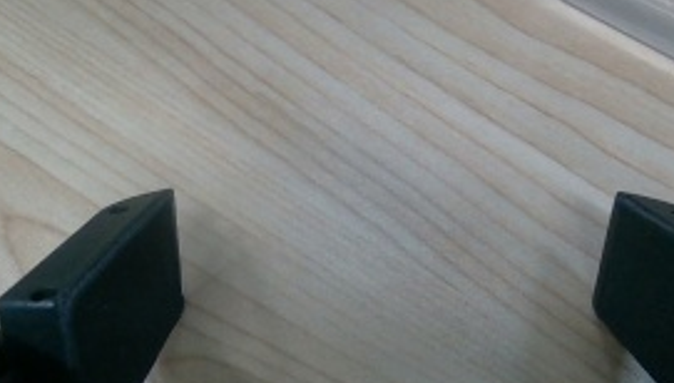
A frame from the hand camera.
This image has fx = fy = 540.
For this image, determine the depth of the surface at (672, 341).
About 8.0 cm
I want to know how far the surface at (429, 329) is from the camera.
About 12.1 cm
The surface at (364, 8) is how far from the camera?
About 16.6 cm
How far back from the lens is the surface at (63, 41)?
About 16.1 cm
